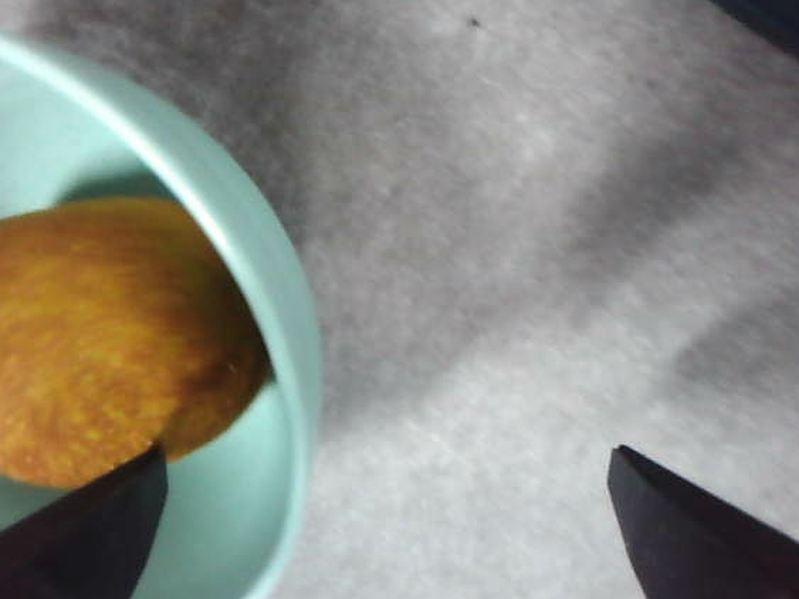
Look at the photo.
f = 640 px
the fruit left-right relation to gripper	left
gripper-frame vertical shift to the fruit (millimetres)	28 up
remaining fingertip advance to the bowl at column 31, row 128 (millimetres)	39
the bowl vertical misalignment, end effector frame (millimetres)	60 up
